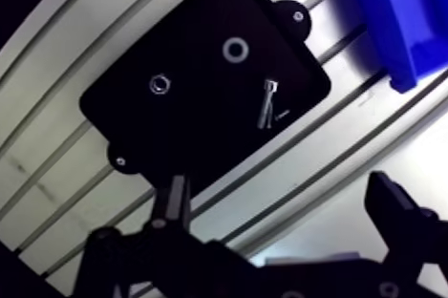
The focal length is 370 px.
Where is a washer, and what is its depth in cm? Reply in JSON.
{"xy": [236, 49], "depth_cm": 32.6}
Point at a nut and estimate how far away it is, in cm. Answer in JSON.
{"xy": [159, 83], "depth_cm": 33.3}
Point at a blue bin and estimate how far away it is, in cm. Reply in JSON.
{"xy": [415, 8], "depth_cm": 31.2}
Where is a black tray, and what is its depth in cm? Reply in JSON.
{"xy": [194, 136], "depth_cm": 35.3}
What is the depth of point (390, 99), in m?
0.350
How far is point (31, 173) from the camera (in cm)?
38.0
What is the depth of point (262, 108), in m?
0.339
